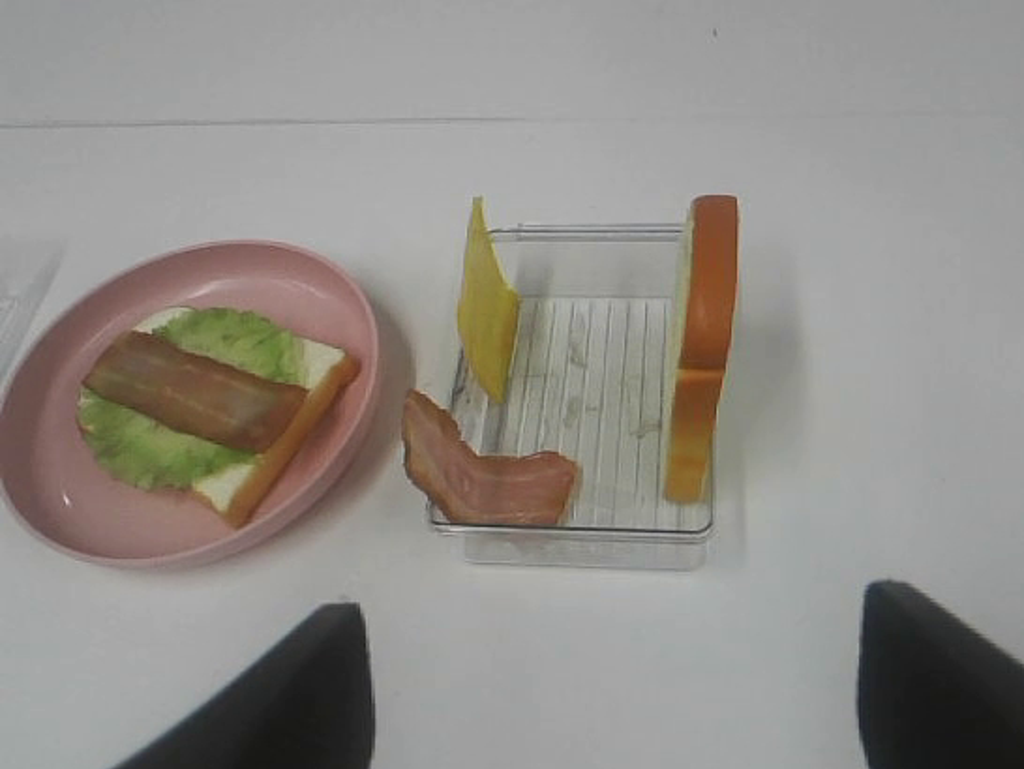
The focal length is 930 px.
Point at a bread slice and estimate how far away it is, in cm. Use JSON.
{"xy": [706, 284], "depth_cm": 38.6}
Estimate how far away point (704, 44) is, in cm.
67.7
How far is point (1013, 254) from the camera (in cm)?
55.0
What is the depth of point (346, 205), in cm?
61.2
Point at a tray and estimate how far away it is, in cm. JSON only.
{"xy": [589, 377], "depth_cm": 52.2}
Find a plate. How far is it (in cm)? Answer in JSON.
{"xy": [98, 518], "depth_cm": 48.6}
